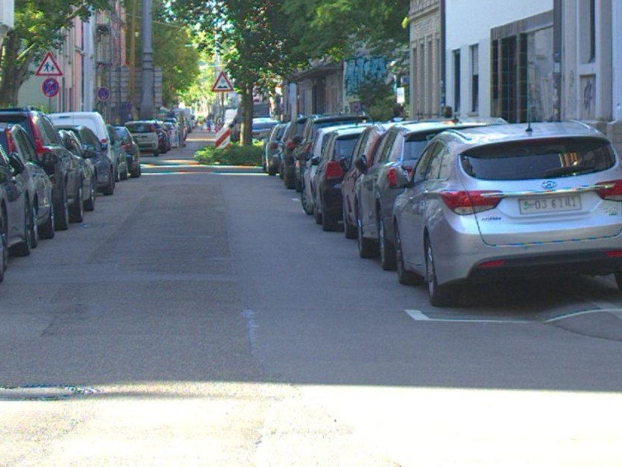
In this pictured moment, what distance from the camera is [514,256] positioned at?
20.6 meters

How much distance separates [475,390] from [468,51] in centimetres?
4621

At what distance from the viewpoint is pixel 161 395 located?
14033mm

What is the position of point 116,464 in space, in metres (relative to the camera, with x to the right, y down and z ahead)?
(-0.84, 0.98, 11.08)

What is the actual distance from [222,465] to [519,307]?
11148mm

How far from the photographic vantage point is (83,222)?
36367mm

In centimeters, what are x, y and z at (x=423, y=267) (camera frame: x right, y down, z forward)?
(106, 31, 2432)

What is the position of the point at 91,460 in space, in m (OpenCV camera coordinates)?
(-0.96, 0.98, 11.23)

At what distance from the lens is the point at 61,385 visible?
1464 centimetres

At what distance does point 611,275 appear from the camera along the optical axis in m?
21.5

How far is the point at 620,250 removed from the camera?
20.7 meters

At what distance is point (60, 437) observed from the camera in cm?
1227

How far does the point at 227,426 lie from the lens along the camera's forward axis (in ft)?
41.1

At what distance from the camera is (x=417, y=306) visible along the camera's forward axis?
21.9m
